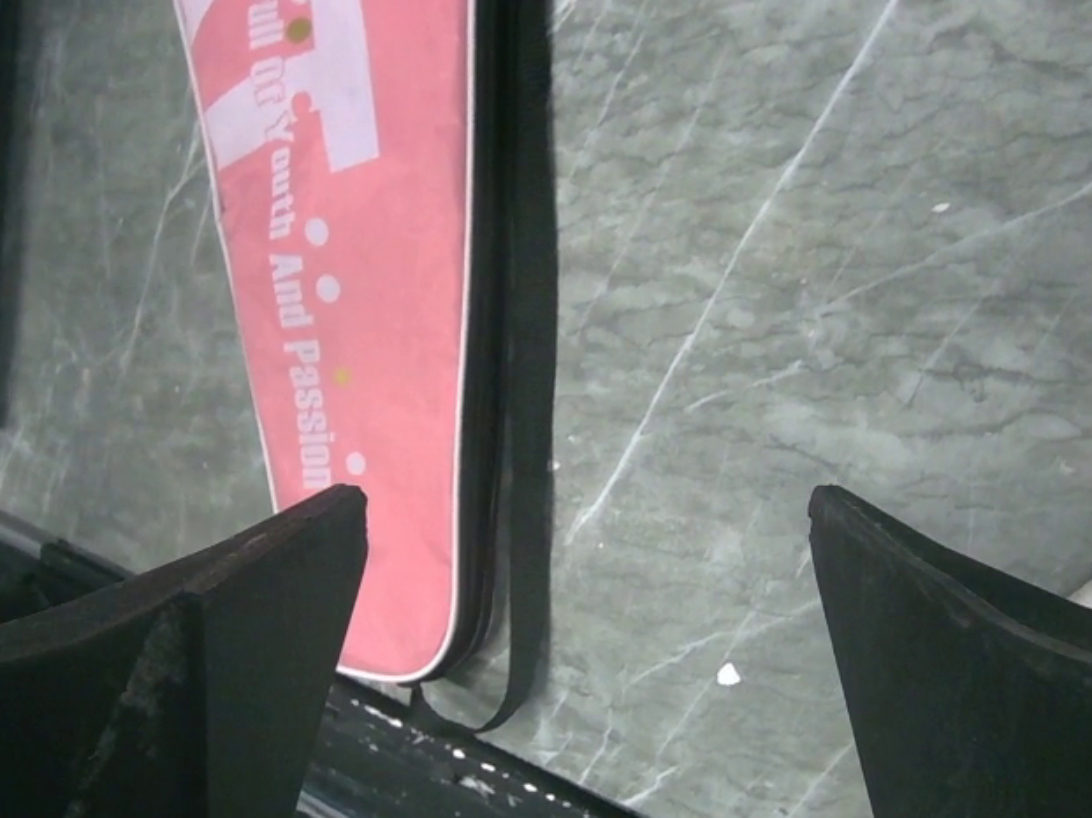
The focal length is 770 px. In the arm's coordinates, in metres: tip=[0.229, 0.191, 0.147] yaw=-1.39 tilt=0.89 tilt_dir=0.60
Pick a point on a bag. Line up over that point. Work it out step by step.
Bag: at (377, 118)
Going straight down, the gripper lands at: (773, 424)
Offset right in the image: about -0.157 m
Offset up in the image: about 0.119 m
Image right, in the arm's axes = (cos(yaw), sin(yaw)) = (cos(-1.39), sin(-1.39)) = (0.180, -0.984)
Image up, in the arm's axes = (-sin(yaw), cos(yaw)) = (0.984, 0.180)
Move = offset right * image right + offset up * image up = -0.157 * (0.180, -0.984) + 0.119 * (0.984, 0.180) = (0.089, 0.176) m
Goal = tip + move = (0.229, 0.191) + (0.089, 0.176) = (0.318, 0.367) m
Distance to move = sqrt(0.089^2 + 0.176^2) = 0.197 m
Lined up to begin with (within 0.02 m)? 0.197 >= 0.02, so no
